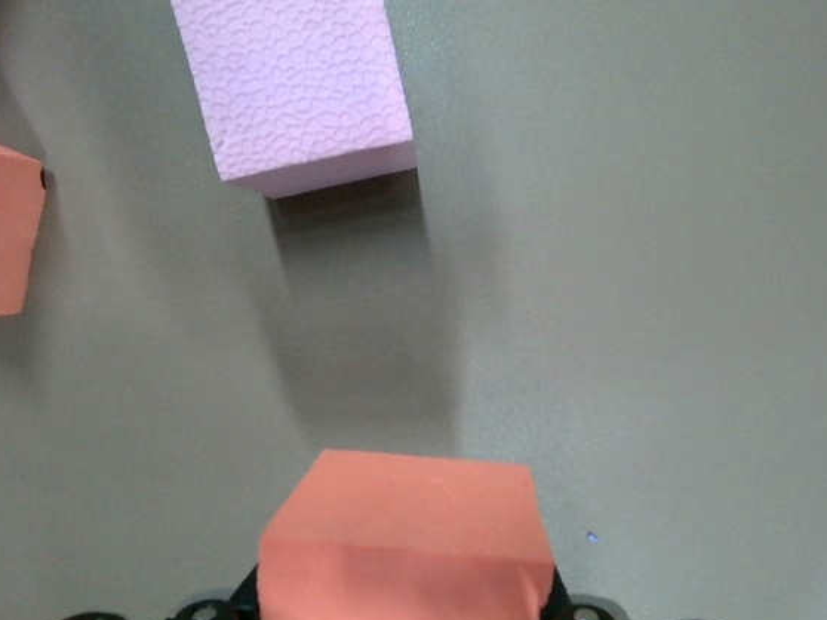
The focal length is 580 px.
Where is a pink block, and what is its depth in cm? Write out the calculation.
Pixel: (297, 77)
Opposite edges: (200, 104), (395, 62)
Size in the image = √((395 - 200)² + (104 - 62)²) = 199 px
Actual size ≈ 5.8 cm
Depth = focal length · actual size / size in the image = 580 · 5.8 / 199 = 16.9 cm
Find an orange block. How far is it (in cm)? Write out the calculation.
Pixel: (405, 567)
Opposite edges: (258, 580), (550, 584)
Size in the image = √((550 - 258)² + (584 - 580)²) = 292 px
Actual size ≈ 6.0 cm
Depth = focal length · actual size / size in the image = 580 · 6.0 / 292 = 11.9 cm
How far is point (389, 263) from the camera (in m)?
0.238
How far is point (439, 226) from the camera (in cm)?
23.6
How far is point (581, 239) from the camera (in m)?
0.240
